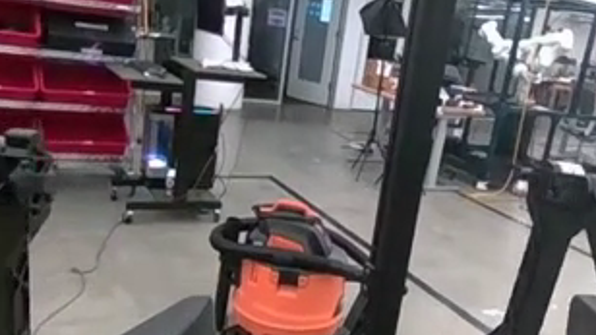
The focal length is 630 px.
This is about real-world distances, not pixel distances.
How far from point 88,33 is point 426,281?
2.68 meters

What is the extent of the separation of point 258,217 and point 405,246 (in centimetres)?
212.2

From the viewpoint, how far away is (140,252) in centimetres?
363.5

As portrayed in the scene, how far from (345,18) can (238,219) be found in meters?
3.71

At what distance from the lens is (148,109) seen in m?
4.35

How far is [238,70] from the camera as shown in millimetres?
4330

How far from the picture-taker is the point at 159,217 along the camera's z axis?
14.001 ft

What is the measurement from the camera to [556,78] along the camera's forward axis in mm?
5332

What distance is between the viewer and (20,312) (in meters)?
0.49

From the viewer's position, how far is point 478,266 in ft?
13.54

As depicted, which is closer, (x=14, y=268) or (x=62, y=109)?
(x=14, y=268)

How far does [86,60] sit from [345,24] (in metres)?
2.71

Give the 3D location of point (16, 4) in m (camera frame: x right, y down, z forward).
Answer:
(-1.705, -0.980, 4.007)

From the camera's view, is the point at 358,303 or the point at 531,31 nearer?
the point at 358,303

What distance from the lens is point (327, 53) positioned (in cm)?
603.4

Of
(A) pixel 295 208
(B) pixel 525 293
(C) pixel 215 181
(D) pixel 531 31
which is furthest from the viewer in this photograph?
(D) pixel 531 31

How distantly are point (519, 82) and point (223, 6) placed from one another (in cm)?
268.8

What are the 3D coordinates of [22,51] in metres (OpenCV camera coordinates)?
(-1.650, -0.689, 3.938)

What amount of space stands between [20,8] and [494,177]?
3984mm

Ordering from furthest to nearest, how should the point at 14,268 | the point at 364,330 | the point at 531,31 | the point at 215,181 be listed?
the point at 531,31
the point at 215,181
the point at 364,330
the point at 14,268

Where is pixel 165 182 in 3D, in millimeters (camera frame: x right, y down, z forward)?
(-918, 116, 4456)

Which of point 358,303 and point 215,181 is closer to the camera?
point 358,303

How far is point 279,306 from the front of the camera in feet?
8.51
